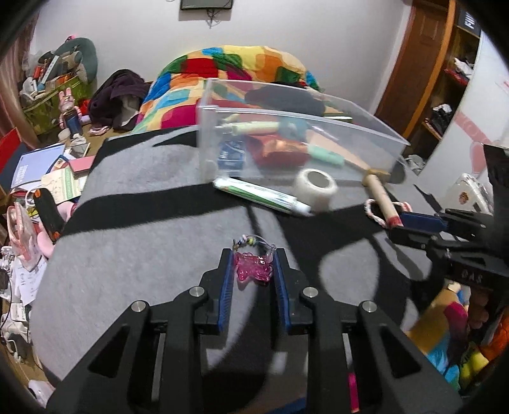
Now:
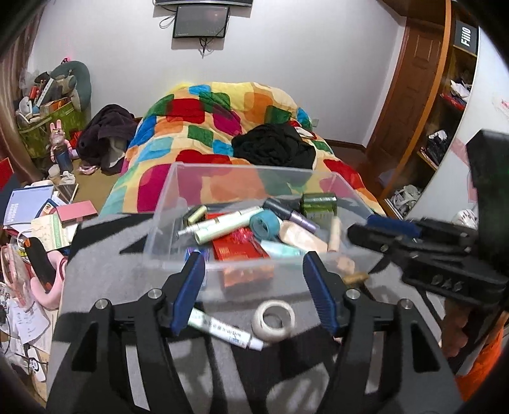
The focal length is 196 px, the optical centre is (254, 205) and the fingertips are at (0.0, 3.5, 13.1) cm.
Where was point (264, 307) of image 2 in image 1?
[307, 171]
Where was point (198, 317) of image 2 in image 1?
[240, 183]
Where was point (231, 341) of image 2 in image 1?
[277, 203]
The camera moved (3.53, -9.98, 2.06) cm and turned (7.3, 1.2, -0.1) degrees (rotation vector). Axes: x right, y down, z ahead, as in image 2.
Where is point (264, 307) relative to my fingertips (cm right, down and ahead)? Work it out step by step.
Same point in image 1: (307, 171)
Lens distortion: too large to triangulate
Depth by eye ≈ 15.9 cm
Right of the camera ≈ 0.9 cm
Down from the camera ≈ 9.2 cm
From the fingertips = (right, down, depth) - fingertips = (0.9, 9.2, 15.9) - (0.0, 3.5, 13.1) = (0.9, 5.7, 2.8) cm
Between the fingers? no
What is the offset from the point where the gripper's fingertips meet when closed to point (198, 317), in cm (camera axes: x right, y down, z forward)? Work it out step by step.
Same point in image 1: (240, 183)
Lens distortion: too large to triangulate
Depth by eye ≈ 15.0 cm
Right of the camera ≈ -5.0 cm
Down from the camera ≈ 10.1 cm
From the fingertips = (right, down, depth) - fingertips = (-5.0, 10.1, 15.0) - (0.0, 3.5, 13.1) = (-5.0, 6.6, 1.9) cm
Between the fingers? no
